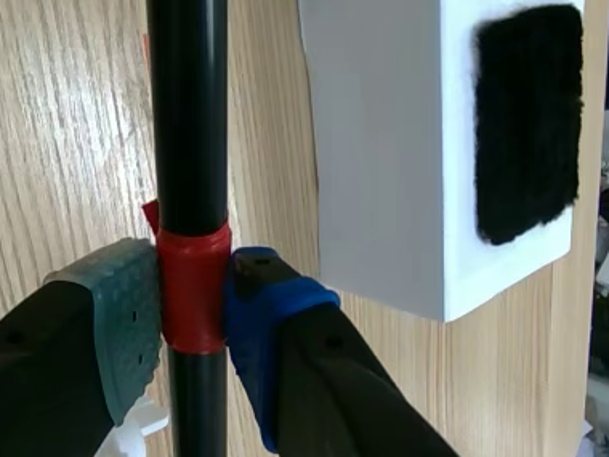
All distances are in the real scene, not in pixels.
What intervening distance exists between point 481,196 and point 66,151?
0.169 meters

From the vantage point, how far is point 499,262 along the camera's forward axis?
0.967 feet

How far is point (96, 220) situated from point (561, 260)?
405 mm

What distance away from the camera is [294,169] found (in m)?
0.307

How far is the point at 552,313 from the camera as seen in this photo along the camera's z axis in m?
0.529

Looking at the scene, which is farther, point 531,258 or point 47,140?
point 531,258

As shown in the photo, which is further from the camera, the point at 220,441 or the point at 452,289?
the point at 452,289

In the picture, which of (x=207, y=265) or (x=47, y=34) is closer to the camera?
(x=207, y=265)

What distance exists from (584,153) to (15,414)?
20.22 inches

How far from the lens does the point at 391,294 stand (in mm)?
296

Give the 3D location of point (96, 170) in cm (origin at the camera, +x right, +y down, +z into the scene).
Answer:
(-8.0, -2.2, 23.8)

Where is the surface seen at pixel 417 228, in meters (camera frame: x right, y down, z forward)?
(0.048, 0.000, 0.274)

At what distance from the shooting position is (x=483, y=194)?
0.892ft

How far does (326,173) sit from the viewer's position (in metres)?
0.310

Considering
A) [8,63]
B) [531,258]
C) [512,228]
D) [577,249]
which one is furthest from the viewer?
[577,249]

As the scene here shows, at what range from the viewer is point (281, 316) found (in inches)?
3.68

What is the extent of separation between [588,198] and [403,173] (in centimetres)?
32.6

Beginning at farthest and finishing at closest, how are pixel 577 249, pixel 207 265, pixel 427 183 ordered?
pixel 577 249 > pixel 427 183 > pixel 207 265

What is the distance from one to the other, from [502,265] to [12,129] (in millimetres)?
218

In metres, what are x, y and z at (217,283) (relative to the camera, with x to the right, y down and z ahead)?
(-0.015, 0.009, 0.108)

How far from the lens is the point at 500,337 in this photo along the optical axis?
47.6 cm

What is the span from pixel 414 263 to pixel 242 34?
0.410 ft

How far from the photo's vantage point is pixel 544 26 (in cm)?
28.0
